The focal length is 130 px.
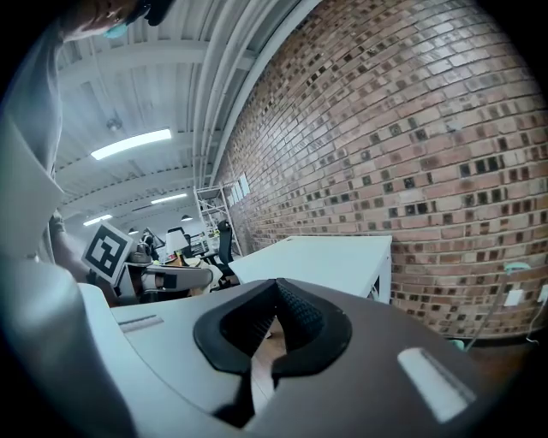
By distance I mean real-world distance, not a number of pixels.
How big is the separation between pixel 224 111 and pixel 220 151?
84.9 centimetres

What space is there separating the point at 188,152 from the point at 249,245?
2915mm

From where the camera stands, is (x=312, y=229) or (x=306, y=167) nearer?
(x=306, y=167)

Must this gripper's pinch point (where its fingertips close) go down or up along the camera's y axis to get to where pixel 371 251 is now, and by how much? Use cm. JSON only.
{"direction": "down", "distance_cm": 9.3}

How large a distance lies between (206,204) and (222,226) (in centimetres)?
131.3

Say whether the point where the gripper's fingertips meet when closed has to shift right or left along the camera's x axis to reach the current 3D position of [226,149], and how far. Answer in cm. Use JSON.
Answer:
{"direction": "left", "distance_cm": 89.5}

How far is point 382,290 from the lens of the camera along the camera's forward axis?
50.9 cm

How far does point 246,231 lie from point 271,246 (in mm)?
1313

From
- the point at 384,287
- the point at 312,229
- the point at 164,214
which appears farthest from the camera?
the point at 164,214

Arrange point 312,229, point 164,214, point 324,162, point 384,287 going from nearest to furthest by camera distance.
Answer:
point 384,287
point 324,162
point 312,229
point 164,214

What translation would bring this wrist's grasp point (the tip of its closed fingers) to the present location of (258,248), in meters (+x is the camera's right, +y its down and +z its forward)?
(-0.268, 0.455, 1.862)

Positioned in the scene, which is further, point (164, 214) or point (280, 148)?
point (164, 214)

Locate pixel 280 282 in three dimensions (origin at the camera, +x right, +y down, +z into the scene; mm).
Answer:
(4, 54, 97)

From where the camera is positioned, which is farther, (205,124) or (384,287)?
(205,124)

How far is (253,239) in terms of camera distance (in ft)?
6.645

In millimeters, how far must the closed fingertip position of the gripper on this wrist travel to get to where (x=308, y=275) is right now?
416

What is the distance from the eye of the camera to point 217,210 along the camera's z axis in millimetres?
2895

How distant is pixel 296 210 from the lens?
105.0 cm

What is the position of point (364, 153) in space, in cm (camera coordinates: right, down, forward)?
(43.9, -31.0, 53.1)

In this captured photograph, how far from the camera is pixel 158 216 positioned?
11.753 ft

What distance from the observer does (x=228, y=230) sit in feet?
5.854

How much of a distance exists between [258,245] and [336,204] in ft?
4.729

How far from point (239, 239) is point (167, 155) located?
2.810m

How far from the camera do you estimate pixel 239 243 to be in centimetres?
285.8

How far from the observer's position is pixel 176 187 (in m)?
3.859

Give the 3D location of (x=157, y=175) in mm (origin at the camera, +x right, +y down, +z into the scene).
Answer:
(-3520, -1203, 2977)

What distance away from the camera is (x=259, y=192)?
1.496 m
